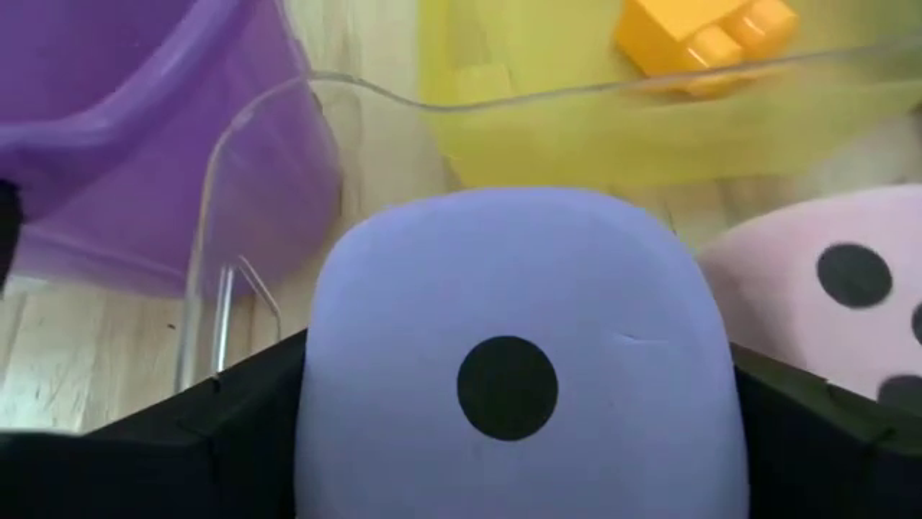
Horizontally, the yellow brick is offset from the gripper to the right.
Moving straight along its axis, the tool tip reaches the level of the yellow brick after 13.6 centimetres.
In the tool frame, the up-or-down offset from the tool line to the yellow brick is 8.0 centimetres up.
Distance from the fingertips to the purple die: 3.5 centimetres.
